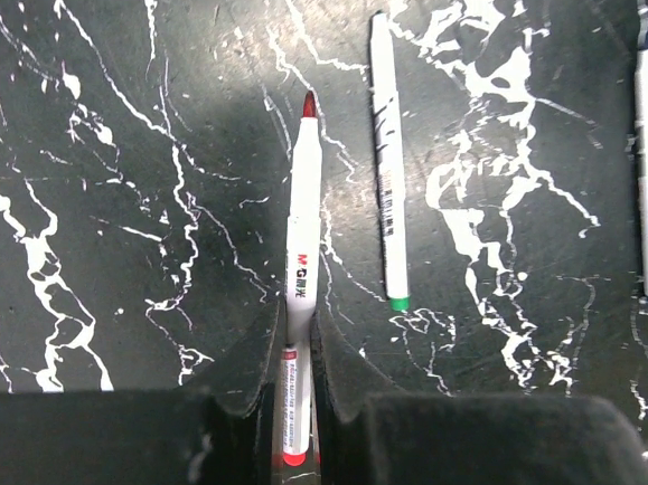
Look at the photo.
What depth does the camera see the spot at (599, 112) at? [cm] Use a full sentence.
The z-distance from the camera to the spot at (599, 112) is 20.2 centimeters.
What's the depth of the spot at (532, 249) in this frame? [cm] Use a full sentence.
The distance between the lens and the spot at (532, 249) is 22.0 centimeters.
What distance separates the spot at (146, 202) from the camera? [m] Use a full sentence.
The spot at (146, 202) lies at roughly 0.190 meters from the camera.
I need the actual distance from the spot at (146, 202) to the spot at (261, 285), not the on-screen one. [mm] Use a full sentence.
The actual distance between the spot at (146, 202) and the spot at (261, 285) is close to 64 millimeters.
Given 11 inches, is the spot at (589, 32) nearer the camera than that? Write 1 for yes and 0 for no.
1
